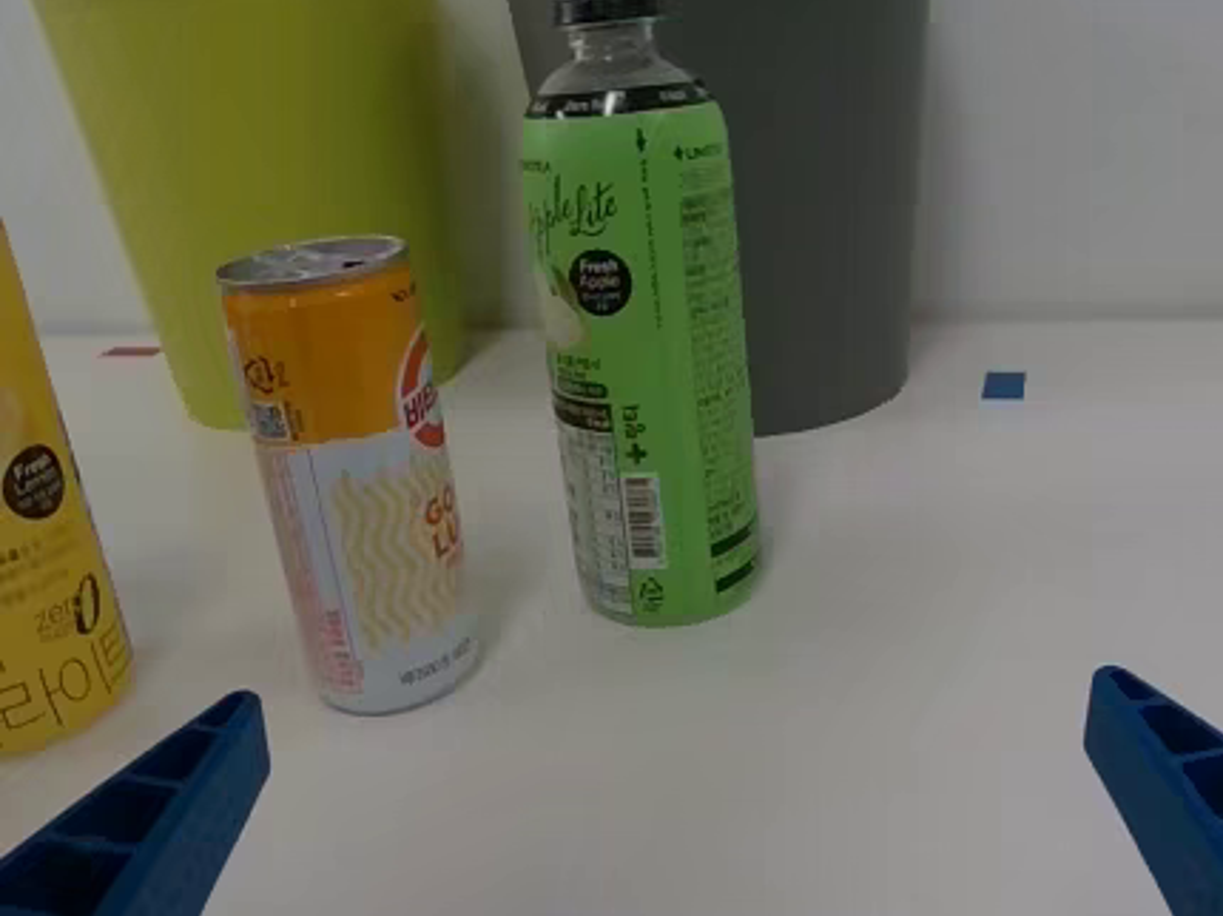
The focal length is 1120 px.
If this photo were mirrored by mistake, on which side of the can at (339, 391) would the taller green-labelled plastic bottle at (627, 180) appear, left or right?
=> left
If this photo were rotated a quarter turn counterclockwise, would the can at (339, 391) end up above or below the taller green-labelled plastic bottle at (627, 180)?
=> below
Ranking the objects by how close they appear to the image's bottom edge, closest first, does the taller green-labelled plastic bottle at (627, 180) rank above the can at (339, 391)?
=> no
